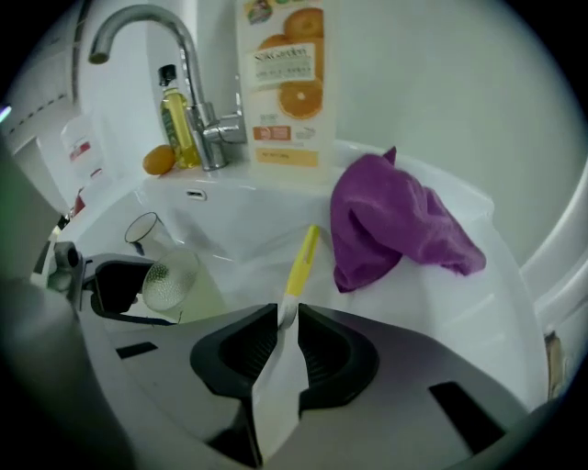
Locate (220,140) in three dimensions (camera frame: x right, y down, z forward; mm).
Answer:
(-107, -140, 168)

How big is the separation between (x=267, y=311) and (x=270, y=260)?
0.386ft

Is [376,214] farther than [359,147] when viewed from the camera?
No

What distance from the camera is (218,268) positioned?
23.4 cm

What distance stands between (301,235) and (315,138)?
0.341ft

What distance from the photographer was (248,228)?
18.7 centimetres

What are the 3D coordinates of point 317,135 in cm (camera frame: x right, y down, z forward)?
(2.2, -9.0, 10.8)

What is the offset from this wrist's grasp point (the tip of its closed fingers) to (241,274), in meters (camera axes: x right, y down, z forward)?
(-0.081, 0.014, 0.115)

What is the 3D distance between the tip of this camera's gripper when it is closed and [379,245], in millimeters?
93

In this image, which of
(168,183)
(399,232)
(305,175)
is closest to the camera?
(399,232)

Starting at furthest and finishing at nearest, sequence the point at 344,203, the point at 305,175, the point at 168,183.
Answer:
the point at 168,183, the point at 305,175, the point at 344,203

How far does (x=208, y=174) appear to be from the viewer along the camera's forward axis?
19.4 cm

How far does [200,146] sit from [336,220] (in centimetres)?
22.8

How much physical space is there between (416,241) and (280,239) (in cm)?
14.5

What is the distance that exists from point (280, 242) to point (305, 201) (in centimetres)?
6.6

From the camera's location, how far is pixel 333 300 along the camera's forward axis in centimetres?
17.5

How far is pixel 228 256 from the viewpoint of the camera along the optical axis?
0.770ft

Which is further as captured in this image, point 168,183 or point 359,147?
point 168,183

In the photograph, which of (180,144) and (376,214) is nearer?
(376,214)

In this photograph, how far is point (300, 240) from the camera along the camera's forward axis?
0.167 meters

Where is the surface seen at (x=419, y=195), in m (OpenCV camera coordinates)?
(0.129, -0.041, 0.111)

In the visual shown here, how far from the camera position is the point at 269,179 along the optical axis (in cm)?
15.2

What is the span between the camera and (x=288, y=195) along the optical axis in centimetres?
14.7

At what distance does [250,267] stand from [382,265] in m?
0.189

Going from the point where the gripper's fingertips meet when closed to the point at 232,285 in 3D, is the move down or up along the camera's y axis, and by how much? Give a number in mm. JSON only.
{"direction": "down", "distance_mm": 30}

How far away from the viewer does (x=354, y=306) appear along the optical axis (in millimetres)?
163

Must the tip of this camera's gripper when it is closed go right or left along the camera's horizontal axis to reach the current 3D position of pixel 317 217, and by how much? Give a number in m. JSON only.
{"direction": "right", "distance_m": 0.033}
